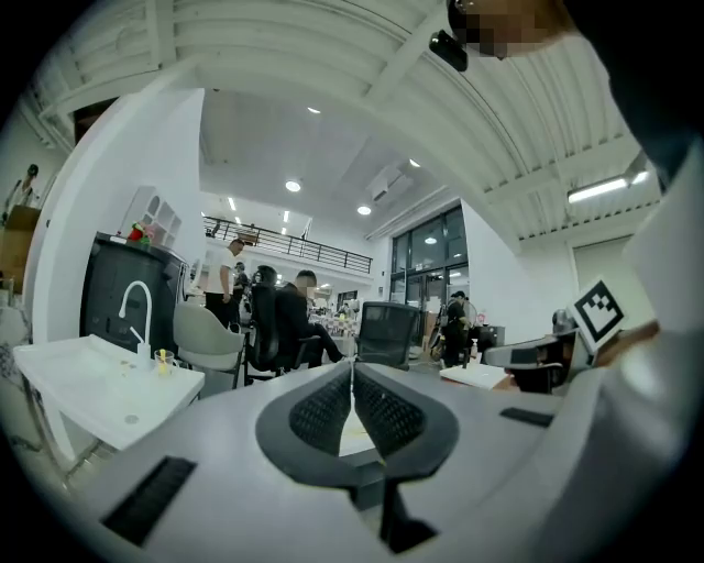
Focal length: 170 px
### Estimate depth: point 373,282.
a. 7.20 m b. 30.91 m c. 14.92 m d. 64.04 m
a. 7.20 m

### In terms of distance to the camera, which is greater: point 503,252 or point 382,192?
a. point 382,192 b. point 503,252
a. point 382,192

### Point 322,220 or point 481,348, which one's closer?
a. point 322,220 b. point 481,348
b. point 481,348

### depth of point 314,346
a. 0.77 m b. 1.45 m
b. 1.45 m

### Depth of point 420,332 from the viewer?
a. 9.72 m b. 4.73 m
b. 4.73 m

